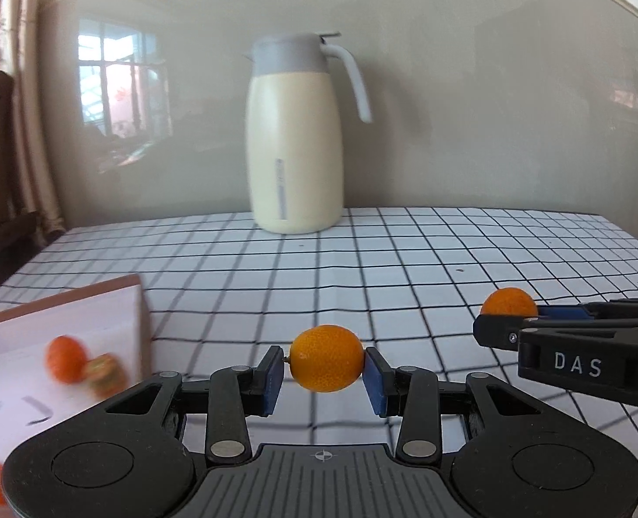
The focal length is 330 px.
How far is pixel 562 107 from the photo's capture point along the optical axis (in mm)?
450

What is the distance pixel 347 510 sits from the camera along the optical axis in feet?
0.139

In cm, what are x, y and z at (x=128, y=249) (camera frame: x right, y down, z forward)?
(-28.1, -1.7, 42.4)

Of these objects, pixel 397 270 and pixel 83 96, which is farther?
pixel 83 96

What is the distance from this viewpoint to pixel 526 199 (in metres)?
0.537

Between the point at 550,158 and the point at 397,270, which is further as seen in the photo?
the point at 550,158

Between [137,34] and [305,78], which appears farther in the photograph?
[137,34]

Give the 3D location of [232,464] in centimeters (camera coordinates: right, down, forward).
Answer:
(-1.8, 4.1, 5.5)

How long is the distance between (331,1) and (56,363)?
587 millimetres

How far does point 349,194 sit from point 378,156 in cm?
8.2

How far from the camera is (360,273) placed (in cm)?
34.1

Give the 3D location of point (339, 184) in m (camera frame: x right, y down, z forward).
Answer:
(0.028, -0.104, 0.445)

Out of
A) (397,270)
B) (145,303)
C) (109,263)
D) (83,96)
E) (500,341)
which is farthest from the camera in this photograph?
(83,96)

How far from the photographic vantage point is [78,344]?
199 millimetres

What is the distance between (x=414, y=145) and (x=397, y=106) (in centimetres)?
7.2

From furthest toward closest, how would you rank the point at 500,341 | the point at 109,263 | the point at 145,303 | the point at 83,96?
the point at 83,96, the point at 109,263, the point at 145,303, the point at 500,341

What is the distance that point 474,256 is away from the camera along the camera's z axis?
367mm

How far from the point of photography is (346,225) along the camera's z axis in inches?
18.07

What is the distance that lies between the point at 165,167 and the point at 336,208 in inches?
12.94

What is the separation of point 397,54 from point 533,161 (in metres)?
0.321

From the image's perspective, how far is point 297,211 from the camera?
0.416 meters

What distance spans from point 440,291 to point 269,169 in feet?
0.820

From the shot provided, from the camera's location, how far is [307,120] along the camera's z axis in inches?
14.85
